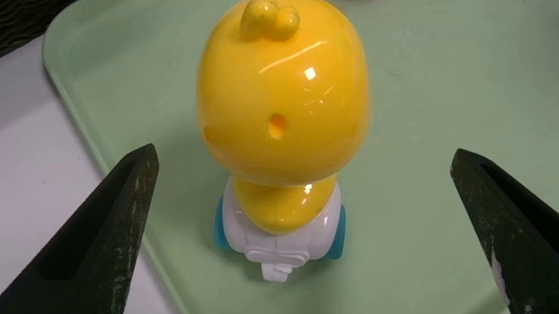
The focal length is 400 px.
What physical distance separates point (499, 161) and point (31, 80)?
0.865 ft

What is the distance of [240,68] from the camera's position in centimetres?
9.0

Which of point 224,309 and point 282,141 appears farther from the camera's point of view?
point 224,309

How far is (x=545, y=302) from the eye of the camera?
8.0 cm

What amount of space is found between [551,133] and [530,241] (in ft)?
0.51

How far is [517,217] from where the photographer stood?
0.295ft

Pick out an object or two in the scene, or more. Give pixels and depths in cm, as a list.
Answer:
- yellow duck toy (282, 114): 9.0 cm

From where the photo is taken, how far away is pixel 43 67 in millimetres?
234

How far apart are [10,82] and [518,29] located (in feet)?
0.98

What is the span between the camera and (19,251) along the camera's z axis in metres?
0.19

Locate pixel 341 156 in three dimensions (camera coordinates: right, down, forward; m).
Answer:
(0.016, 0.000, 0.104)

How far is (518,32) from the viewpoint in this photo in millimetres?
233

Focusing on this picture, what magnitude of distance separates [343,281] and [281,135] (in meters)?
0.11

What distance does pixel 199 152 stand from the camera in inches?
8.13

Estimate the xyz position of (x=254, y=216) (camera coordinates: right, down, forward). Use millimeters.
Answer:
(-9, 22, 147)

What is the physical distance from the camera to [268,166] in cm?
10.0

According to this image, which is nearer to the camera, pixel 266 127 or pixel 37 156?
pixel 266 127

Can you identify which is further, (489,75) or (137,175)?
(489,75)
